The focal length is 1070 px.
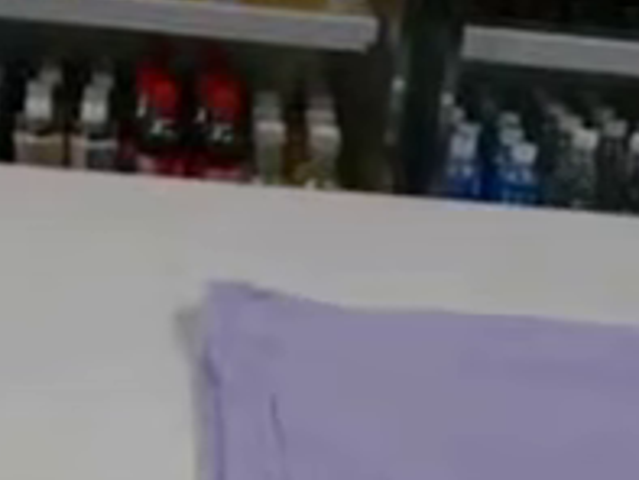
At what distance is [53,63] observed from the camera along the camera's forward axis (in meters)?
1.514

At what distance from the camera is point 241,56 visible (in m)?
1.523

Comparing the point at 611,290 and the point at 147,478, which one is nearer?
the point at 147,478

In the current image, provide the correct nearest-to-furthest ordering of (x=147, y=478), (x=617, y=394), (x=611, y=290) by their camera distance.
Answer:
(x=147, y=478) < (x=617, y=394) < (x=611, y=290)

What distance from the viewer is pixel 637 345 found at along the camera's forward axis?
0.443 metres

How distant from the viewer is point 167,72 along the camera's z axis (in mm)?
1443

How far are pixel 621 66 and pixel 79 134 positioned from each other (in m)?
0.691

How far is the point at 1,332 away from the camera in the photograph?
39.7 cm

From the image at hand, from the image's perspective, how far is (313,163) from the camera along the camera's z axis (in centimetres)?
140.5

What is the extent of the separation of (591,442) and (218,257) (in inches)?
7.27

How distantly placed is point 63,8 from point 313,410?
1.001 metres

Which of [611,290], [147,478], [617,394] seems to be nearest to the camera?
[147,478]

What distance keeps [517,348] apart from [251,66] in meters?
1.152

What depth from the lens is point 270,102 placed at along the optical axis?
4.867ft

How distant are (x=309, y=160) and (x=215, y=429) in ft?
3.489

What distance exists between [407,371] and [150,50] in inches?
46.65

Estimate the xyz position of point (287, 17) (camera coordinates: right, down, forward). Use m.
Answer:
(-0.038, -0.264, 1.304)

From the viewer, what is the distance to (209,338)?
0.404 metres

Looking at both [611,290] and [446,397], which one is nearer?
[446,397]

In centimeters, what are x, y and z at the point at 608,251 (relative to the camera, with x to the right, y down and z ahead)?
(14.7, 0.6, 54.1)

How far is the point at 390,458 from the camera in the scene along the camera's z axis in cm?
35.6

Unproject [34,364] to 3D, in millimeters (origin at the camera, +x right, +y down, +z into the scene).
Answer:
(-101, 45, 381)
